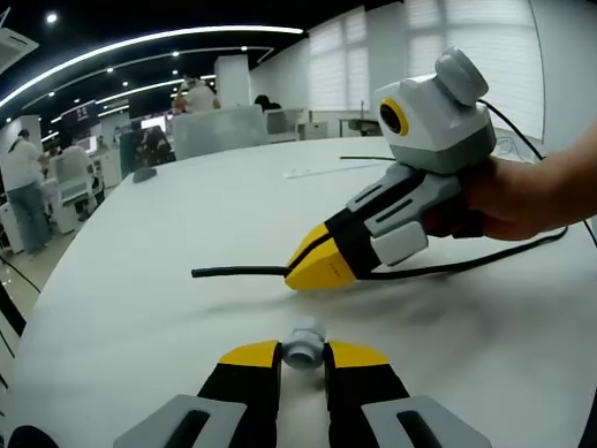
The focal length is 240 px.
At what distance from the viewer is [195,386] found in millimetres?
112

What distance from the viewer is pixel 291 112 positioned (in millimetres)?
2798

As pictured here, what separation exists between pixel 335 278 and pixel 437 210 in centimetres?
7.6

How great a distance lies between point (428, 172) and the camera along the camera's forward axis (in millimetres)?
147

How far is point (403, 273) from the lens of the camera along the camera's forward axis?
0.20 m

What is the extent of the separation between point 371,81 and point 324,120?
4.283 ft

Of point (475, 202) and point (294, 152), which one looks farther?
point (294, 152)

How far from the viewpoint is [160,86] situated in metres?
4.82

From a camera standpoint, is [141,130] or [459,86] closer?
[459,86]

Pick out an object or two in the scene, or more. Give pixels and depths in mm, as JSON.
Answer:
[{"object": "gland", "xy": [303, 344], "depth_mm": 112}]

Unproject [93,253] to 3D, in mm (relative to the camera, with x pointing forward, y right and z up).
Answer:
(257, -294, -39)

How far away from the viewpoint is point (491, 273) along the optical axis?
0.600ft

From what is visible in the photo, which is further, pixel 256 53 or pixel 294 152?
pixel 256 53

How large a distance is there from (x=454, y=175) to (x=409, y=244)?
0.05m

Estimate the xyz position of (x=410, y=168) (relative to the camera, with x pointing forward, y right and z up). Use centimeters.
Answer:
(17.0, 8.6, 4.3)

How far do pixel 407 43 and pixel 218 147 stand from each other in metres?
2.73

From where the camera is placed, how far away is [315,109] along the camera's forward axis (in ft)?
13.83

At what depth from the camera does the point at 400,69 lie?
240.4 centimetres
